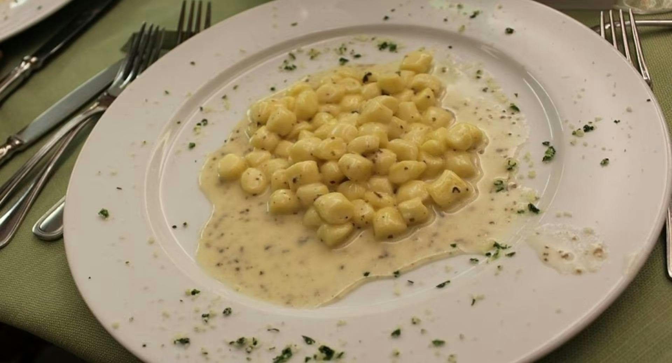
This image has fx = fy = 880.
the fork tine at pixel (639, 51) ↔ the yellow potato dumpling at pixel (448, 189) distance (inches): 5.1
the spot at pixel (552, 299) ↔ the spot at pixel (231, 295) distance (inches): 5.4
the spot at pixel (510, 278) ↔ the spot at pixel (354, 275) distance (inches): 2.7
the spot at pixel (354, 275) depth from viewpoint (inches): 15.5
the yellow potato dumpling at pixel (448, 189) z distance from camera (inches): 16.1
the fork tine at pixel (639, 51) camera depth (inches): 17.6
the spot at pixel (510, 278) distance from viewpoint (inches): 14.4
camera depth of the spot at pixel (552, 299) (inches): 13.8
